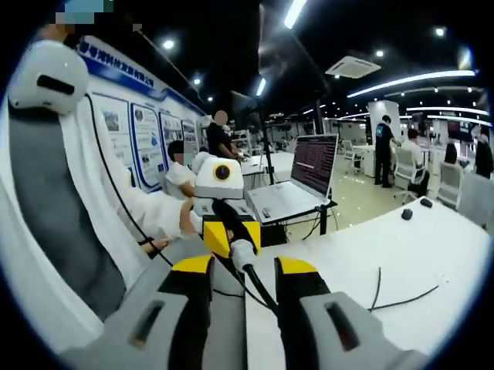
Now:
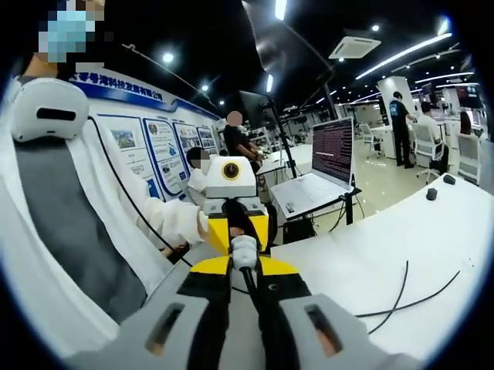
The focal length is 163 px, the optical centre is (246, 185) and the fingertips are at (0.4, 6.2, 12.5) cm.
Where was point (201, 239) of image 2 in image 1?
[181, 235]
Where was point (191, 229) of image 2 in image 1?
[172, 224]
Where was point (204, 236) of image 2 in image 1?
[186, 233]
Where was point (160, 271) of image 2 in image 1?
[139, 265]
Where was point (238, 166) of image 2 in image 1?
[229, 168]
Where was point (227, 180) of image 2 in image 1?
[217, 181]
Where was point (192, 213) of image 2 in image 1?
[176, 208]
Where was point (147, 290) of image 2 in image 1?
[127, 283]
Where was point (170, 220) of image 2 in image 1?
[151, 213]
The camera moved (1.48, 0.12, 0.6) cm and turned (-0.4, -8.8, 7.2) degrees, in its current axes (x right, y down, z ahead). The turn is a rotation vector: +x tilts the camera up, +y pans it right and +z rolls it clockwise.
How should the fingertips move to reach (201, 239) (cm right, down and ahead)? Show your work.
Match in image 1: (181, 235)
Lens distortion: too large to triangulate
Depth by eye ≈ 31.6 cm
Right of the camera ≈ -9.4 cm
Down from the camera ≈ 11.1 cm
Offset = (right, down, depth) - fingertips = (-9.4, 11.1, 31.6) - (0.4, 6.2, 12.5) = (-9.8, 4.9, 19.1) cm
If I closed now, would that point be between the fingertips? no
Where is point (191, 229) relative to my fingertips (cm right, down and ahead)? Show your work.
Match in image 1: (172, 224)
Lens distortion: too large to triangulate
Depth by eye ≈ 30.8 cm
Right of the camera ≈ -11.3 cm
Down from the camera ≈ 8.8 cm
Offset = (right, down, depth) - fingertips = (-11.3, 8.8, 30.8) - (0.4, 6.2, 12.5) = (-11.7, 2.6, 18.3) cm
If I closed now, would that point be between the fingertips? no
